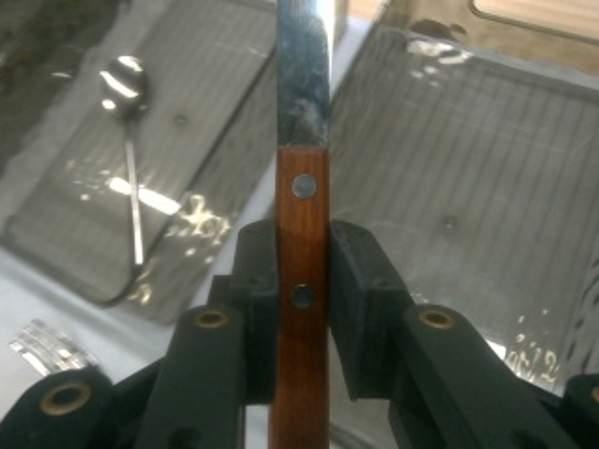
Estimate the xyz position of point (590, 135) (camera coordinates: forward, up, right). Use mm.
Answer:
(264, 54, 177)

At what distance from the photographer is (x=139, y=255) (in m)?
0.252

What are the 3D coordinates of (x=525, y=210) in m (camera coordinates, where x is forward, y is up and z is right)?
(0.248, 0.008, 0.130)

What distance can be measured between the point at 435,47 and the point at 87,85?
0.256 m

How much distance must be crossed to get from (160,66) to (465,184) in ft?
0.775

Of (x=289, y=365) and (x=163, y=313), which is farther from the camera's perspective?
(x=163, y=313)

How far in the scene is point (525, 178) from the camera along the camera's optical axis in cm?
25.6

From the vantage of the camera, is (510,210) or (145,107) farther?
(145,107)

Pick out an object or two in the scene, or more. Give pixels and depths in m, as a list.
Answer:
- spoon (124,88): 0.277 m
- knife blade (302,64): 0.093 m
- wooden handle (300,244): 0.091 m

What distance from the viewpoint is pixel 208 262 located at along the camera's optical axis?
9.58 inches

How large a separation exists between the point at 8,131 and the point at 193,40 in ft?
0.498

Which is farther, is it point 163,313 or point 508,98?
point 508,98

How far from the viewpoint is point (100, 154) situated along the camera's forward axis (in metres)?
0.281

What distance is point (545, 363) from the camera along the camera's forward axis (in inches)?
8.57

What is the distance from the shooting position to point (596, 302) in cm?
21.0

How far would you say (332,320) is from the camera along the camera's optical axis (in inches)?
3.55

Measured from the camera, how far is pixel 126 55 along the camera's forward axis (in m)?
0.309

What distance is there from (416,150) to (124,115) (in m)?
0.203
